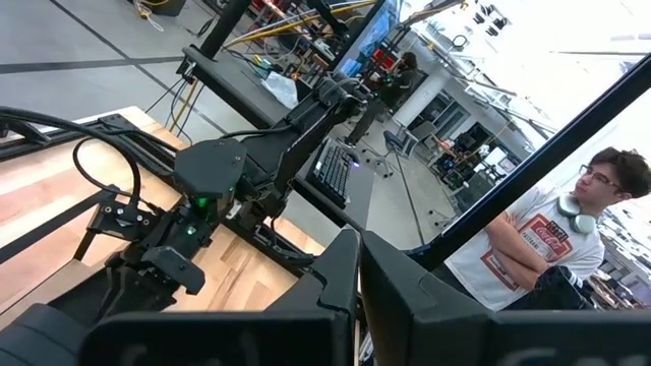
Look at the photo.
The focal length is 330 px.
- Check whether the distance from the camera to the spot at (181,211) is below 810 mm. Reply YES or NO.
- YES
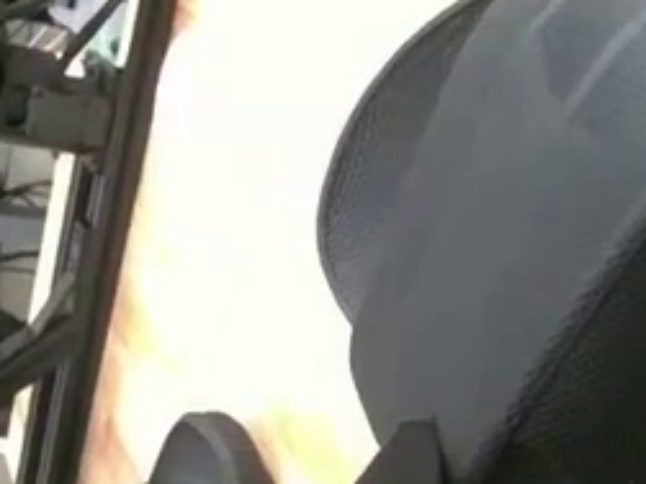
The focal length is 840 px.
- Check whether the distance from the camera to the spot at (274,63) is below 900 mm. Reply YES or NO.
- YES
